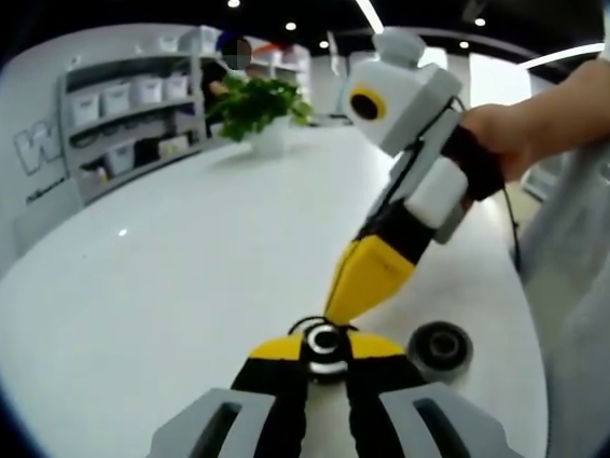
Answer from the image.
The distance from the camera to the small metal wheel at 324,342 is 11.7 cm.
Of the point at 185,241 and the green plant at 254,106, the one sitting further away is the green plant at 254,106.
The point at 273,132 and the point at 402,112 differ in depth, and the closer of them is the point at 402,112.
The vector from the small metal wheel at 324,342 to the green plant at 254,106 has a length of 69.1 cm.
